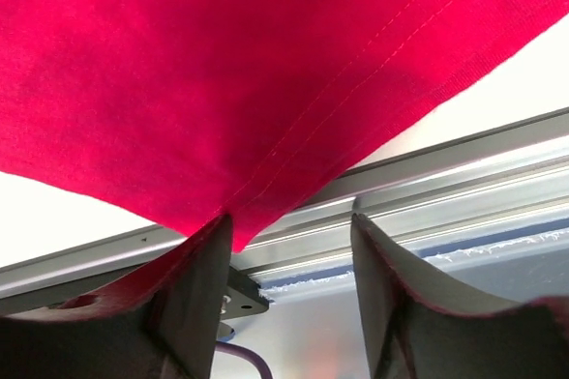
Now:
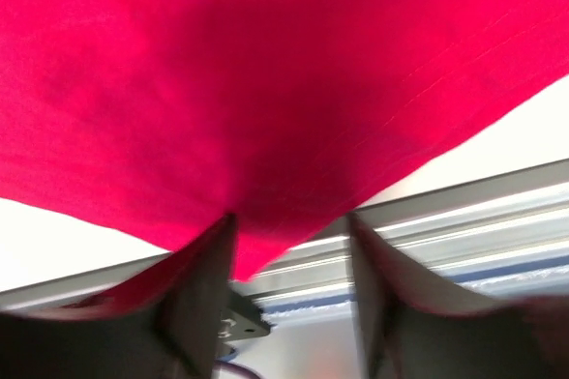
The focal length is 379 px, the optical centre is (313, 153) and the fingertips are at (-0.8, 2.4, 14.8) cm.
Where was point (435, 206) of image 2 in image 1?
[441, 163]
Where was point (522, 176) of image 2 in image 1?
[532, 127]
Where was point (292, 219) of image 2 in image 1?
[287, 180]
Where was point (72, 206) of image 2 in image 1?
[35, 168]
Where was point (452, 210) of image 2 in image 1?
[459, 166]
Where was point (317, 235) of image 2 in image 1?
[315, 199]
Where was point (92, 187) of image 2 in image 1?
[59, 144]
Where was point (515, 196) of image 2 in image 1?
[525, 149]
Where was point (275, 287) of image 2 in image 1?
[272, 260]
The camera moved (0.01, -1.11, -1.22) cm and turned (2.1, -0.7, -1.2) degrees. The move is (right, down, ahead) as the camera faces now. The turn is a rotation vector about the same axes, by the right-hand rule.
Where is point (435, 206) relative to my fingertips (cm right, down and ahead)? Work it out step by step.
In image 1: (441, 163)
Lens distortion: small
Without the rotation = (441, 163) rotated by (-2.1, 0.7, 1.2) degrees = (446, 180)
Shift in y = 180 - 206 = -26 px
Pixels from centre = 180 - 153 = 27 px
Depth = (focal length * move down - pixels from centre * move ahead) / shift = (379 * (-1.11) - 27 * (-1.22)) / (-26) = (-420.69 - (-32.94)) / (-26) = -387.75 / (-26) = 14.9 cm
Right of the camera = (x - centre x) * depth / focal length = (435 - 313) * 14.9 / 379 = 4.8 cm
Down from the camera = (y - centre y) * depth / focal length = (206 - 153) * 14.9 / 379 = 2.1 cm
Offset = (right, down, depth) - fingertips = (4.8, 2.1, 14.9) - (-0.8, 2.4, 14.8) = (5.6, -0.3, 0.1) cm
Between the fingers? no
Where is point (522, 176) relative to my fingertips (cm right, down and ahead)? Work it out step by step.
In image 1: (532, 127)
Lens distortion: small
Without the rotation = (532, 127) rotated by (-2.1, 0.7, 1.2) degrees = (538, 145)
Shift in y = 145 - 176 = -31 px
Pixels from centre = 145 - 153 = -8 px
Depth = (focal length * move down - pixels from centre * move ahead) / shift = (379 * (-1.11) - (-8) * (-1.22)) / (-31) = (-420.69 - 9.76) / (-31) = -430.45 / (-31) = 13.9 cm
Right of the camera = (x - centre x) * depth / focal length = (522 - 313) * 13.9 / 379 = 7.7 cm
Down from the camera = (y - centre y) * depth / focal length = (176 - 153) * 13.9 / 379 = 0.8 cm
Offset = (right, down, depth) - fingertips = (7.7, 0.8, 13.9) - (-0.8, 2.4, 14.8) = (8.5, -1.6, -0.9) cm
Between the fingers? no
